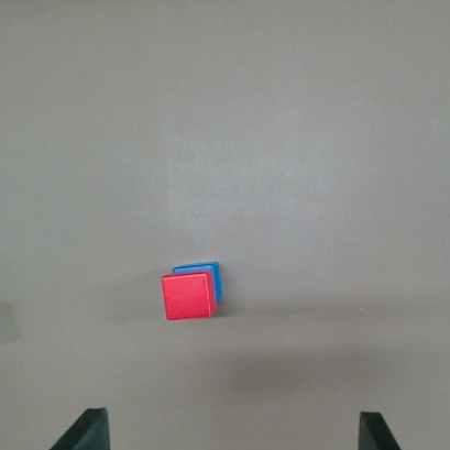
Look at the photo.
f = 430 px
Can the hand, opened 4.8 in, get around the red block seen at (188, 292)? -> yes
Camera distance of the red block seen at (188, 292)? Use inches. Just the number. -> 18.1
